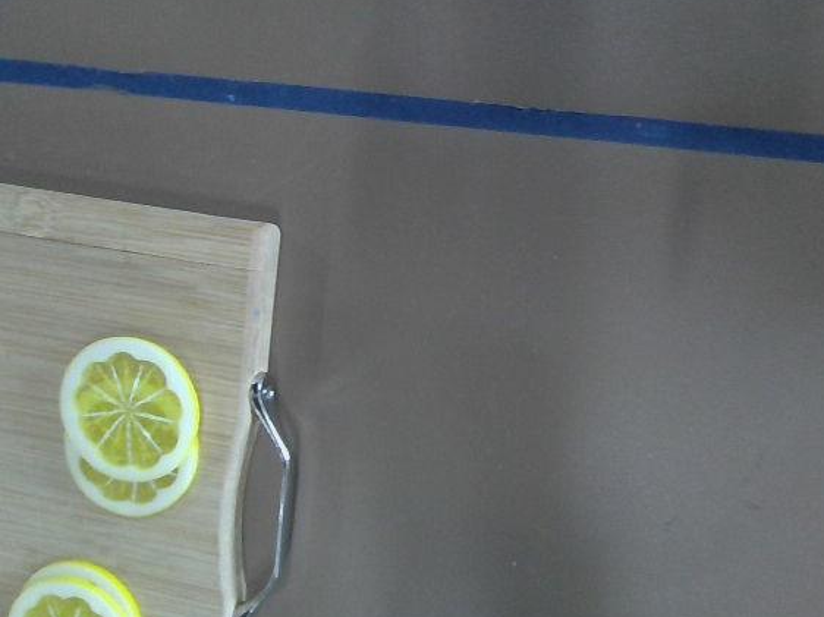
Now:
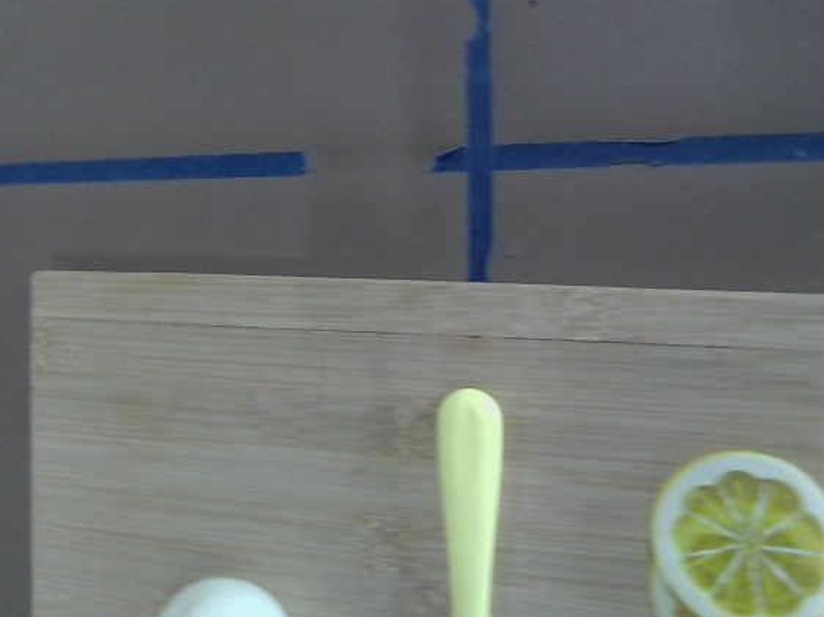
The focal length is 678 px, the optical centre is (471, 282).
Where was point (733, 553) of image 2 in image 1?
[116, 416]
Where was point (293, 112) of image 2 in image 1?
out of view
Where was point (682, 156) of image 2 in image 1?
[141, 88]
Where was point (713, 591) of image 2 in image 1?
[99, 445]
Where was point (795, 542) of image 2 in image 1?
[160, 412]
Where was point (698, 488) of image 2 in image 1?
[95, 364]
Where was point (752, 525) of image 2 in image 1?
[131, 396]
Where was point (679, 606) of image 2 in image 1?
[79, 455]
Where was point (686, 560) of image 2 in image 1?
[84, 420]
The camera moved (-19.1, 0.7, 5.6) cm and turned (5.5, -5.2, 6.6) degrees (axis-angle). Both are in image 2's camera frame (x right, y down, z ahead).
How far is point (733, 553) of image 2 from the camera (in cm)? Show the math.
Same point in image 1: (116, 416)
Lens distortion: small
Corrected for the turn = (116, 416) rotated by (-5.5, 5.2, -6.6) degrees = (204, 514)
Disparity in x = 204 - 733 = -529 px
Pixels from centre = 204 - 471 = -267 px
Depth = (focal length · move right - pixels from centre · move ahead) / disparity = (678 · (-19.1) - (-267) · 5.6) / (-529) = (-12949.8 - (-1495.2)) / (-529) = -11454.6 / (-529) = 21.7 cm
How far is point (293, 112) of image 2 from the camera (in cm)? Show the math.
Same point in image 1: out of view, so can't triangulate
Depth ≈ 27.3 cm
